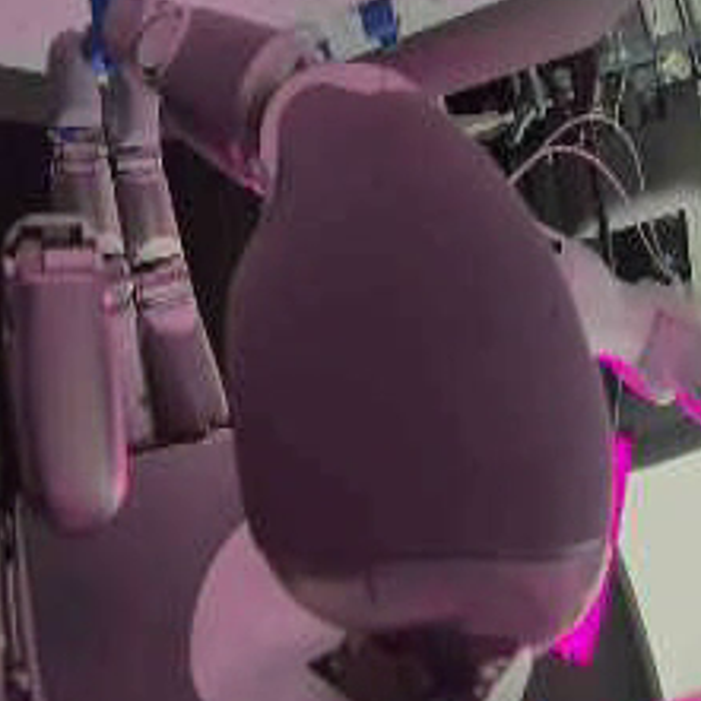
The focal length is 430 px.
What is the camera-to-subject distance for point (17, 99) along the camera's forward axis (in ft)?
0.68

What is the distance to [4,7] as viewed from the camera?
112mm

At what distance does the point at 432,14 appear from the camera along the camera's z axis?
28.9cm

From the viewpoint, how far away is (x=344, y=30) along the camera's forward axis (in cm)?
27.0

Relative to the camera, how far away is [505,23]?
0.37 metres

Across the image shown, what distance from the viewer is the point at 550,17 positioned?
388 mm

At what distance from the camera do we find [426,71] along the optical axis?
462 mm

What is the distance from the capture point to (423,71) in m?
0.46
